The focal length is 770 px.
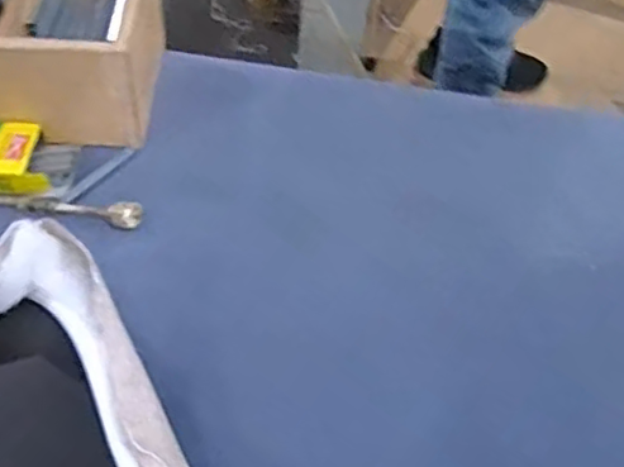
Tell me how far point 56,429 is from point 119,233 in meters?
0.234

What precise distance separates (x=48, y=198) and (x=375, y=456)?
0.406 meters

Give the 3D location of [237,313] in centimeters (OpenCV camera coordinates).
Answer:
(-7.3, 7.7, 75.2)

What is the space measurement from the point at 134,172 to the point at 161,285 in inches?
5.34

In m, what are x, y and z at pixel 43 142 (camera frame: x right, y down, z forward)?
(-0.282, -0.096, 0.798)

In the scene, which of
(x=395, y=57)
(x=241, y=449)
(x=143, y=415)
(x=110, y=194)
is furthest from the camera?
(x=395, y=57)

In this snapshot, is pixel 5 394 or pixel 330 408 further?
pixel 330 408

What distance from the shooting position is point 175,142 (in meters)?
0.838

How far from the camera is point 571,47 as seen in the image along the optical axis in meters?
1.690

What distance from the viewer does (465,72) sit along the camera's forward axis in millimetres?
1285

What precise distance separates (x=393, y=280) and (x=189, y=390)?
234 mm

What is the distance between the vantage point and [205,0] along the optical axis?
226.1 cm

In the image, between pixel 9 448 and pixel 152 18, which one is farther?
pixel 152 18

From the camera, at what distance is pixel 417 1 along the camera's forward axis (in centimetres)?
182.6

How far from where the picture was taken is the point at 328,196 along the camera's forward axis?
0.829 m

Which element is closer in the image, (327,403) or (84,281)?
(84,281)

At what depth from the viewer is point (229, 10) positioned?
2274 mm

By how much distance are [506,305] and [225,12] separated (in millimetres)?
1732

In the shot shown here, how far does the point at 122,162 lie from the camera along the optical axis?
0.817 meters

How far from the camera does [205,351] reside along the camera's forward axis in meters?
0.724

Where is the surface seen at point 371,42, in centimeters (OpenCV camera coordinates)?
(13.3, -43.1, 174.9)

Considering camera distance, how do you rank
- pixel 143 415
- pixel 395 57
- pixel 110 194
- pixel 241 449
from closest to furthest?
pixel 143 415
pixel 241 449
pixel 110 194
pixel 395 57

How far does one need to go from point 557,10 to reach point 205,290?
1317mm
